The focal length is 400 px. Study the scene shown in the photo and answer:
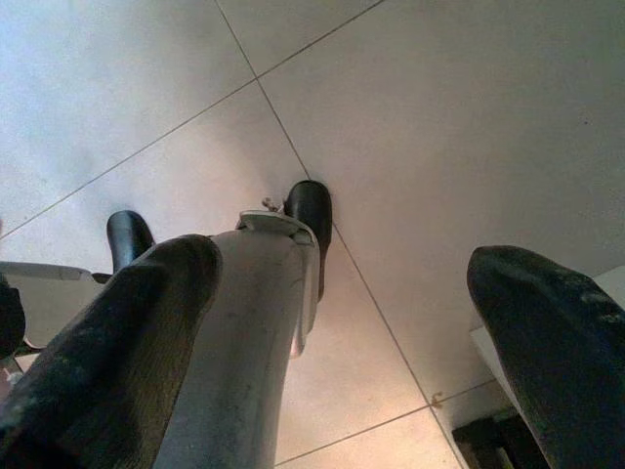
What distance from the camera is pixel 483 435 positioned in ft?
1.95

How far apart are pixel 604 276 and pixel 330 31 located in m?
0.52

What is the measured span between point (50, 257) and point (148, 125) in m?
0.28

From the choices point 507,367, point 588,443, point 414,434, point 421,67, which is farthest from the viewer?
point 414,434

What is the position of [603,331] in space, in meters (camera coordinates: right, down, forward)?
(0.045, 0.016, 0.060)

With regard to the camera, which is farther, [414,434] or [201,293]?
[414,434]

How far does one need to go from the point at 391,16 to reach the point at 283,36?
152mm

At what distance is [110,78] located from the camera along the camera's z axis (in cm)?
59.4

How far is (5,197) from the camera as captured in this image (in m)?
0.65

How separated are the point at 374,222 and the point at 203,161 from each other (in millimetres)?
275

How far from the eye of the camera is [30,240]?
654mm

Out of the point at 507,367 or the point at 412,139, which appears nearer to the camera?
the point at 507,367

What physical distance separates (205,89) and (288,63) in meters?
0.13

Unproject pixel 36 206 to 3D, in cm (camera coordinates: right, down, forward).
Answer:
(-45.5, -3.9, 64.4)

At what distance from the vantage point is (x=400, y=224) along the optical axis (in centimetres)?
58.5

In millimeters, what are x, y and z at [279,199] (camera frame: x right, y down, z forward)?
(-49, -46, 597)

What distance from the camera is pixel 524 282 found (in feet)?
0.25

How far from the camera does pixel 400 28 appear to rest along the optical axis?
0.54m

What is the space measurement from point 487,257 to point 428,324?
551 millimetres

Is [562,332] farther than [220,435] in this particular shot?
No

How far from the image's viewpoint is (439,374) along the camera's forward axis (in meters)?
0.62

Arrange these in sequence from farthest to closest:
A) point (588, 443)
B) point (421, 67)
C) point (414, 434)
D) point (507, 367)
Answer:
point (414, 434) → point (421, 67) → point (507, 367) → point (588, 443)

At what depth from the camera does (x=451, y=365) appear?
2.020 ft
